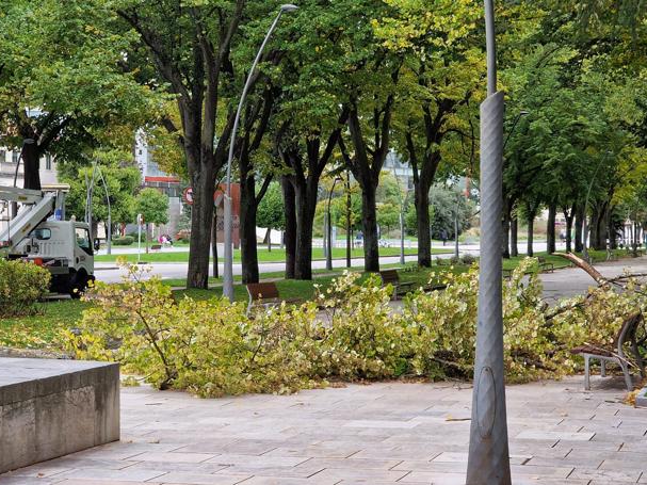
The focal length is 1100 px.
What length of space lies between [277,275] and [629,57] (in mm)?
22756

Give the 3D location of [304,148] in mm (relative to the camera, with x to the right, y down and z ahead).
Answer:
(-693, -3389, 39873)

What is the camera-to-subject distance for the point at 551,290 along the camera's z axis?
3445 centimetres

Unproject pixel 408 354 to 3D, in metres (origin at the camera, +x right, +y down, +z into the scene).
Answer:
(1.17, 1.54, 15.17)

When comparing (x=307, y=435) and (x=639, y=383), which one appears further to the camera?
(x=639, y=383)

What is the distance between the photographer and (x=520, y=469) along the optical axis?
8566 mm

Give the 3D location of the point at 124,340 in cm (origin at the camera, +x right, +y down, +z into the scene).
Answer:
(-256, 126, 1418)

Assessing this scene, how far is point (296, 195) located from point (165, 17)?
33.7ft

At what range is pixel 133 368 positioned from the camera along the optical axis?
1428cm

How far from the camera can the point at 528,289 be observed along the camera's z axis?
623 inches

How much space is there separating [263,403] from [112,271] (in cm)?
4034

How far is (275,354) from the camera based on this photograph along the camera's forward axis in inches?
543

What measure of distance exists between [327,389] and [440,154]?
32760 millimetres

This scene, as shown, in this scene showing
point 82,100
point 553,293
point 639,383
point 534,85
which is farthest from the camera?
point 534,85

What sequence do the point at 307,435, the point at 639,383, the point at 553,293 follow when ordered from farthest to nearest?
the point at 553,293
the point at 639,383
the point at 307,435

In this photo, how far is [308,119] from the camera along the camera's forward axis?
30499 mm

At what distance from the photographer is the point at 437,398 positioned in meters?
13.2

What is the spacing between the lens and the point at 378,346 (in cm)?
1479

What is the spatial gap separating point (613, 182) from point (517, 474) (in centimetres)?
5825

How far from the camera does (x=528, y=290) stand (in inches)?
621

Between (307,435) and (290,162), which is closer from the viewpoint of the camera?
(307,435)

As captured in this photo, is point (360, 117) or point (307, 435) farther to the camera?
point (360, 117)

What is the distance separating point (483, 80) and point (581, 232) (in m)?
41.4
